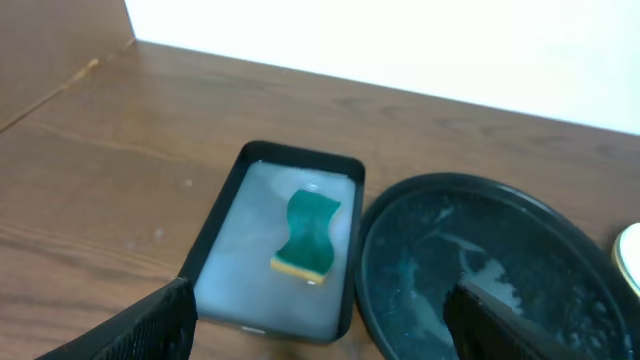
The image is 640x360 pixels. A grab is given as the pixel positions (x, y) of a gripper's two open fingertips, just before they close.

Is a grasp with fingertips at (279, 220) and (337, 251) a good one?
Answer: Yes

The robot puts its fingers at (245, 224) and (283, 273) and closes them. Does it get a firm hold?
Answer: No

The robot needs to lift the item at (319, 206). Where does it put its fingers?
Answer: [[277, 231], [337, 244]]

